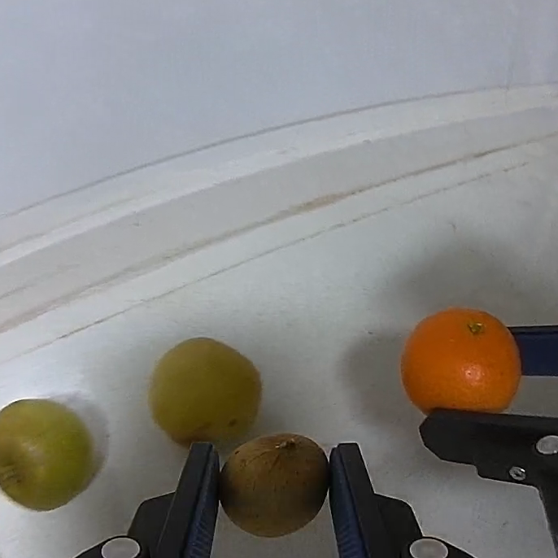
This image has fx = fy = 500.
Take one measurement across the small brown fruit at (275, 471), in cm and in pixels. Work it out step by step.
True size ≈ 2.6 cm
Opposite edges: (275, 434), (275, 538)
Size in pixels = 538 − 434 = 104 px
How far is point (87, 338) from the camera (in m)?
0.269
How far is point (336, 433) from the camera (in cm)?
22.8
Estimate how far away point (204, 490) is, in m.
0.100
